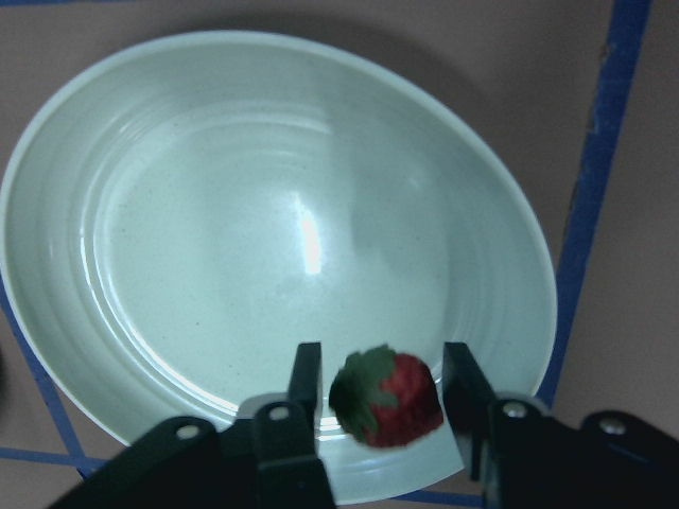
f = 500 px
Question: Is the strawberry at pixel (383, 391) narrow enough to fit in a gripper that opens to 2 cm?
[A] No [B] Yes
Answer: A

Question: Tell me whether the plate at pixel (225, 198) needs to go down or up in the image to reach the strawberry at pixel (383, 391).
[A] up [B] down
Answer: B

Question: To place the strawberry at pixel (383, 391) at the plate at pixel (225, 198), which direction across the image would it travel, left or right?
[A] right [B] left
Answer: B

